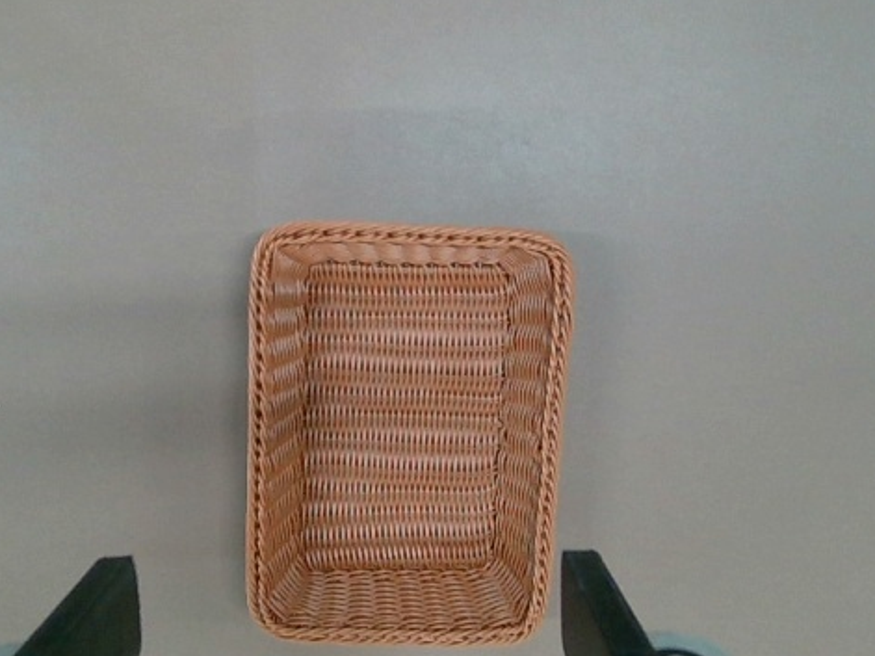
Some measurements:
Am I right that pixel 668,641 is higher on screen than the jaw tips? No.
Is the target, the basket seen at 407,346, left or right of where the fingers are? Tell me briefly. Right.
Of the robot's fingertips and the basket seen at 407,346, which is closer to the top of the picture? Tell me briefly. The basket seen at 407,346 is closer to the top edge than the robot's fingertips.
